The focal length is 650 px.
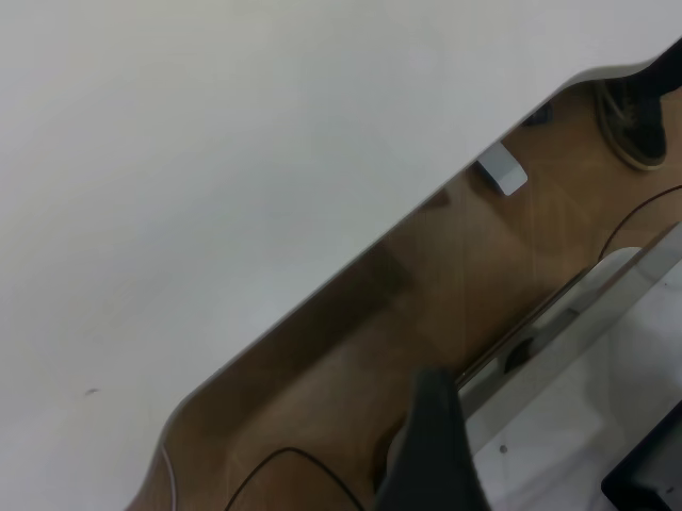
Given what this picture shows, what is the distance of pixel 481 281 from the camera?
123.2cm

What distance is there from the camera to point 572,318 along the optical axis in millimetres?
720

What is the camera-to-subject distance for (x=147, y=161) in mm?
373

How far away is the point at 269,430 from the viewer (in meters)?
1.11

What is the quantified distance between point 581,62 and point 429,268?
0.82m

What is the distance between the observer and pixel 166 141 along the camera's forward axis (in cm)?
37.8

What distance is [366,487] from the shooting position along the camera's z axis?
1.11 meters

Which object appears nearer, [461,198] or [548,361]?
[548,361]

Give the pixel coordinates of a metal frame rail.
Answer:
[575,309]

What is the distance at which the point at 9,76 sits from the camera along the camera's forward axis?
37.8 cm

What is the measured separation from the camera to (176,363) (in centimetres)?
34.5

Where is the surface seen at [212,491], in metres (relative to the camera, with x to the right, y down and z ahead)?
(-0.221, 0.377, 1.079)

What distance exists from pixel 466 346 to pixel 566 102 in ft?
1.84

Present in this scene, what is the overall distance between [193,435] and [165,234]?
81.0 cm

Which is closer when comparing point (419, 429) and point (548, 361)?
point (419, 429)

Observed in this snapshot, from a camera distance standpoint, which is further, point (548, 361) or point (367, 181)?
point (548, 361)

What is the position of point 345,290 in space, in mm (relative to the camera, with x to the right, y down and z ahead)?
(-3, 51, 1189)

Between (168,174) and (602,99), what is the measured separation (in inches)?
46.77
